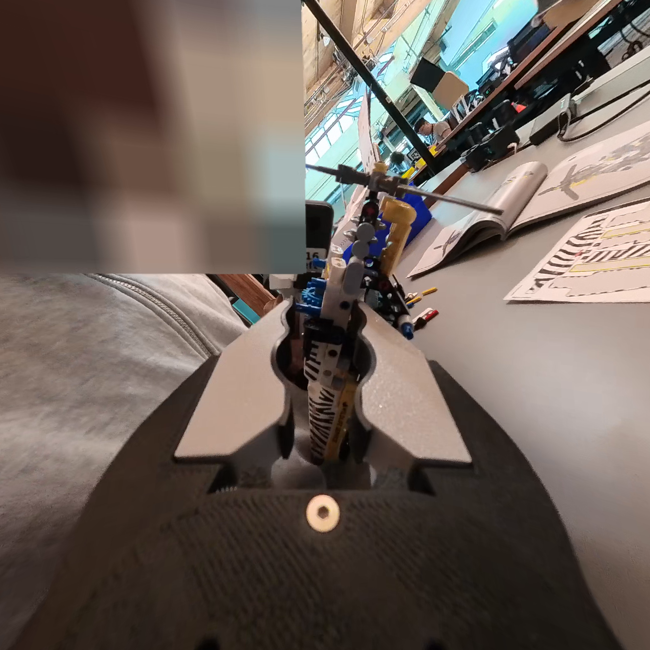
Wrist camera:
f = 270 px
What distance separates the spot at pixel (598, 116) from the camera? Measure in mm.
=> 375 mm.
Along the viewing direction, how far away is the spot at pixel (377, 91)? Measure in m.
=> 1.47 m.
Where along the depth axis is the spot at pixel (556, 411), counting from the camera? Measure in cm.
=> 13 cm.
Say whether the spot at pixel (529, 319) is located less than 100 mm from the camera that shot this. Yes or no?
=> No.
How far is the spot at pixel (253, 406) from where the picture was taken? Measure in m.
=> 0.07 m.
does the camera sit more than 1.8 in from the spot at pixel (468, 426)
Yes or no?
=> Yes.
